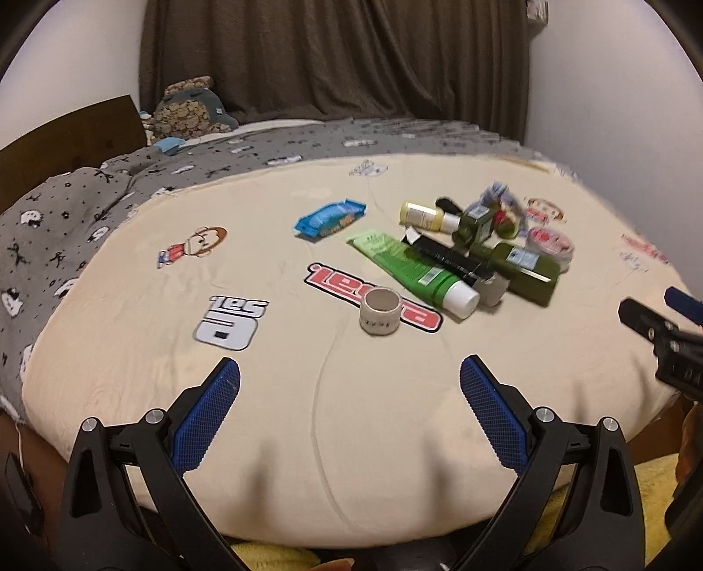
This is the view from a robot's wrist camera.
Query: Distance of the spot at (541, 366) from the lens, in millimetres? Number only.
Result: 179
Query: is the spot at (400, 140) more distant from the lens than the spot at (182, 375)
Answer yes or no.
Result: yes
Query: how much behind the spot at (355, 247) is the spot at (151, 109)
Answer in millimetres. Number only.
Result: 789
